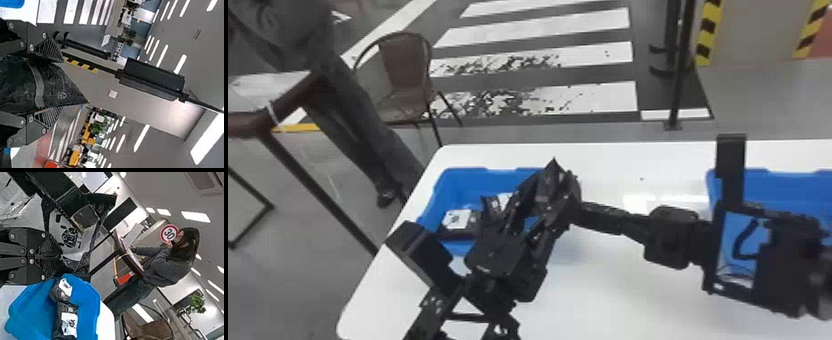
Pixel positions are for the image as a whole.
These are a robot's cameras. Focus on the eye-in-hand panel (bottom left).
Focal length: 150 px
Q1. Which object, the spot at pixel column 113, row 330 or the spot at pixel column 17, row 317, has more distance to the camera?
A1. spot at pixel column 113, row 330

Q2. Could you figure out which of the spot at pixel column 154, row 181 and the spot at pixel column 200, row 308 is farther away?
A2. spot at pixel column 200, row 308

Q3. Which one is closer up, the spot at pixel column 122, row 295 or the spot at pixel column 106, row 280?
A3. spot at pixel column 122, row 295

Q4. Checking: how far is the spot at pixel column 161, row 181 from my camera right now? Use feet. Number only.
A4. 13.6

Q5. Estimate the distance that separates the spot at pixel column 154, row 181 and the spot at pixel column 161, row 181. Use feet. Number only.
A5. 1.2

